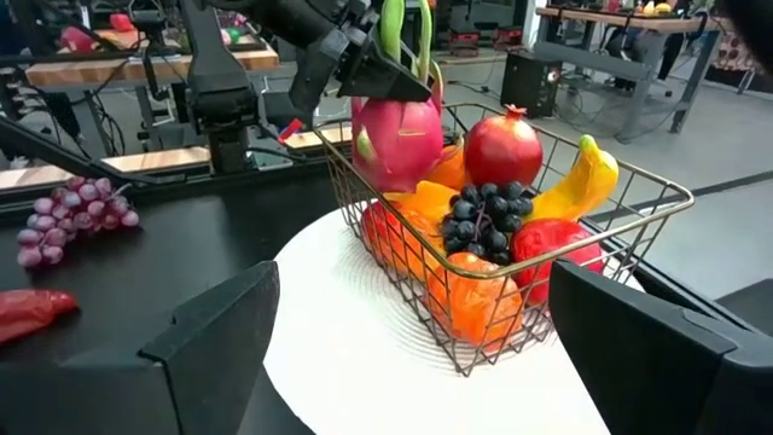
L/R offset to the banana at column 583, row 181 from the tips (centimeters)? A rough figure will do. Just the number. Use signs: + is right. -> 16
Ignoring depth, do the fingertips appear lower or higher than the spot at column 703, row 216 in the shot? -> lower
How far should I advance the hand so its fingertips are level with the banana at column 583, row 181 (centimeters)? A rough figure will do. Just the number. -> 22
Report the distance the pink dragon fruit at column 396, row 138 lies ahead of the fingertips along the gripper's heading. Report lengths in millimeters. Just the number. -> 233
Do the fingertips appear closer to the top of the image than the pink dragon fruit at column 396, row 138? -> no
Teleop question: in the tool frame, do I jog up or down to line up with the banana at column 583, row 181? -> down
